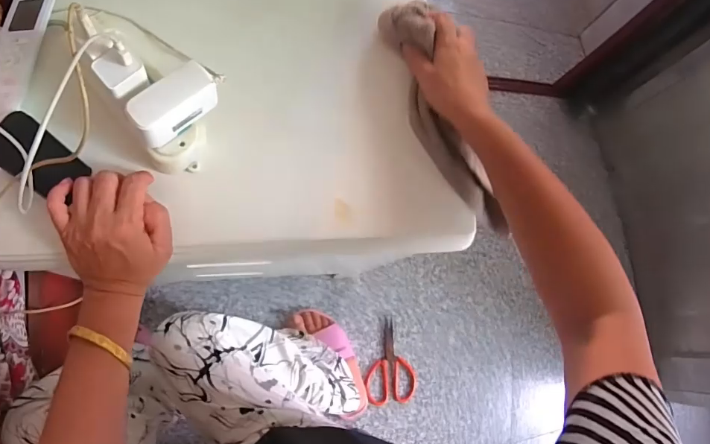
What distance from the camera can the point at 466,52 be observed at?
16.25 inches

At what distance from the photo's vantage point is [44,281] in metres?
0.50

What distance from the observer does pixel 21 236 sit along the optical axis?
37.1 centimetres

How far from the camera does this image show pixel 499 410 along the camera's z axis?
3.029 ft

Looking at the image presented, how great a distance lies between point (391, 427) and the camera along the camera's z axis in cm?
85.0

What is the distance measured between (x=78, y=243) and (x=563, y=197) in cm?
38.2

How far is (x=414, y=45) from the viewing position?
437mm

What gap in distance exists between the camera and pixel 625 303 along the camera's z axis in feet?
1.00

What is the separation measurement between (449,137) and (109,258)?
32.2 cm

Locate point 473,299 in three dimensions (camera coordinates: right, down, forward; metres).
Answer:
(0.263, 0.159, 0.963)

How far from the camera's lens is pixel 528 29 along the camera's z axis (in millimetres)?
1173

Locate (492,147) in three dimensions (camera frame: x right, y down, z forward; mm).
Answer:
(119, -63, 374)

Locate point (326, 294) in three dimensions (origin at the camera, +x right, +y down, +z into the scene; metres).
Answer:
(-0.054, 0.139, 0.873)

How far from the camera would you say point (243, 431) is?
467 mm
